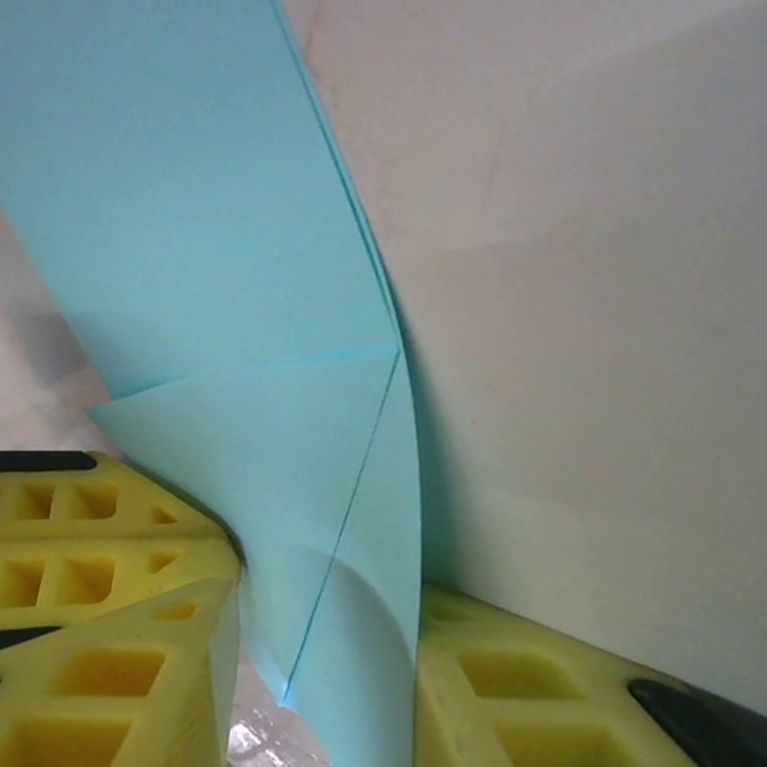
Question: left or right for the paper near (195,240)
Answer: left

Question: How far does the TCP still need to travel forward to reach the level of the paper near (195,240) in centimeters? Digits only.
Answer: 1.5

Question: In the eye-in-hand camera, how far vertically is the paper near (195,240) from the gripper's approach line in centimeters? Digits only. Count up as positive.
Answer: +5.1

